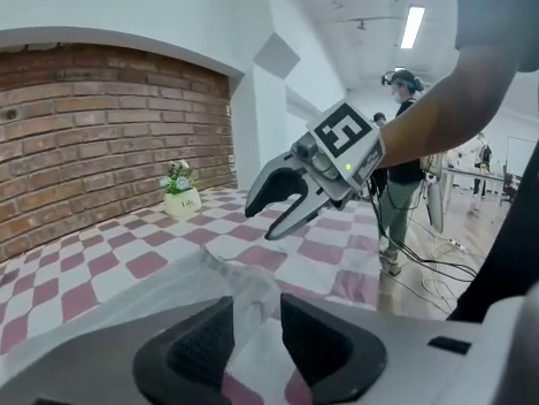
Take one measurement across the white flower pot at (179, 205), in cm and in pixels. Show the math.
True span ≈ 12.0 cm
Opposite edges: (164, 208), (199, 200)
Span in the image = √((199 - 164)² + (208 - 200)²) = 36 px
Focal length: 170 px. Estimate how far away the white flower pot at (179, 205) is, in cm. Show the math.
Depth = focal length · true span / span in the image = 170 · 12.0 / 36 = 56.7 cm
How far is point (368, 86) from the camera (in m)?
3.752
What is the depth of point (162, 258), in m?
0.318
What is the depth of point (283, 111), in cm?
116.5
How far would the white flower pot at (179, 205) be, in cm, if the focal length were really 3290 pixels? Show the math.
Depth = focal length · true span / span in the image = 3290 · 12.0 / 36 = 1096.7 cm
